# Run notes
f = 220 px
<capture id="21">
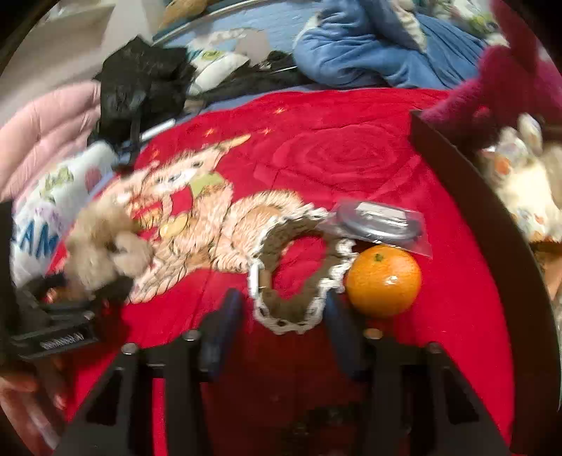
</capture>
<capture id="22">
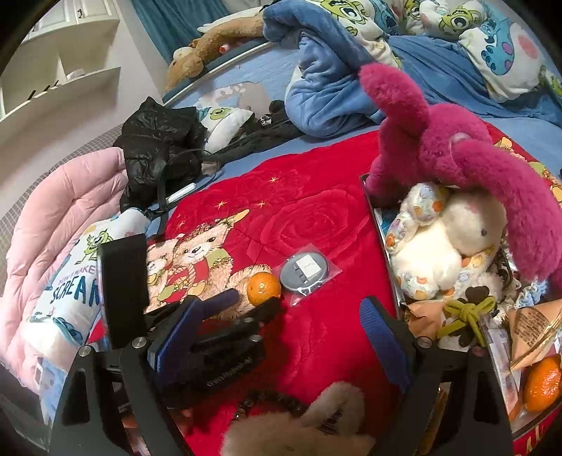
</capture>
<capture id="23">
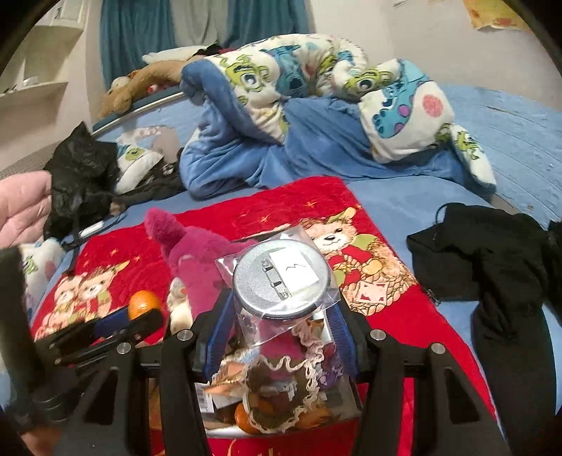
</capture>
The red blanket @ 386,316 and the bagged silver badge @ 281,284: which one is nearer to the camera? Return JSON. {"estimate": "bagged silver badge"}
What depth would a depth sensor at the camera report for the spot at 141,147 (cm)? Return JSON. {"estimate_cm": 99.4}
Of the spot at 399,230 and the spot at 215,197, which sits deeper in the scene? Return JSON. {"estimate": "spot at 215,197"}
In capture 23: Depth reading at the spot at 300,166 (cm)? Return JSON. {"estimate_cm": 66.9}
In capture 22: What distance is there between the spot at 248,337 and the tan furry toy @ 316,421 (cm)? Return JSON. {"estimate_cm": 7.7}
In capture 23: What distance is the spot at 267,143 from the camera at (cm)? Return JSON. {"estimate_cm": 70.8}
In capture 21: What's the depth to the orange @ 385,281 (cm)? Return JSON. {"estimate_cm": 8.7}
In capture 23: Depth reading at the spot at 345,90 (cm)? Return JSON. {"estimate_cm": 68.0}
